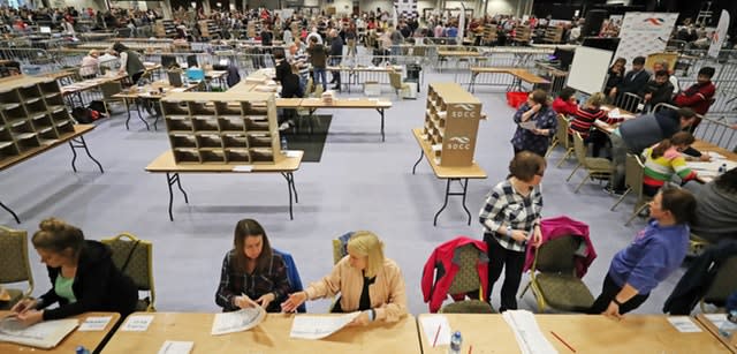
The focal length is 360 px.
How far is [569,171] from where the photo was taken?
20.6ft

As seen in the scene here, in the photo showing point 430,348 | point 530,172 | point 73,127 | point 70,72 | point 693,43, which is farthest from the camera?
point 693,43

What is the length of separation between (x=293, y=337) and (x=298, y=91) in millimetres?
6409

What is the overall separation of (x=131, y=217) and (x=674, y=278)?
6403 mm

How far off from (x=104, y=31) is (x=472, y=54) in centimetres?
1884

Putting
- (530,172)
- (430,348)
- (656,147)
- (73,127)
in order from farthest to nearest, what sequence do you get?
(73,127) > (656,147) > (530,172) > (430,348)

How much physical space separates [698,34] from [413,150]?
62.4ft

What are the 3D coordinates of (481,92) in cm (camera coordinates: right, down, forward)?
(365, -270, 1173)

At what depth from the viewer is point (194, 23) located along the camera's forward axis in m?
21.4

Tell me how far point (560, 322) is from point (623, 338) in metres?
0.33

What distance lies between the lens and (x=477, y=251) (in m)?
2.75

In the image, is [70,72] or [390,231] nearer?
[390,231]

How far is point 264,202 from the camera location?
517cm

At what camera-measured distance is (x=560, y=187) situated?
5.71 m

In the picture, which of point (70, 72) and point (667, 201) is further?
point (70, 72)

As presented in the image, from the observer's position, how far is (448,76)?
1350 cm

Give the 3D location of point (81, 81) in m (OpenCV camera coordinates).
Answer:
(-7.39, -2.46, 9.38)

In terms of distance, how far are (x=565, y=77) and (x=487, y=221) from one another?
967 cm

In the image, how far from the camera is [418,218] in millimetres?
4801

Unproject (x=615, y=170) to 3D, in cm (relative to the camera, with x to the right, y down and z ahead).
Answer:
(353, -10, 521)

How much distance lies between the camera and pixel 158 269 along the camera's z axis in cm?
386

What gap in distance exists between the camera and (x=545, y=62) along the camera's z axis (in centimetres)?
1232

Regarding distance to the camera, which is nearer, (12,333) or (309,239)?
(12,333)
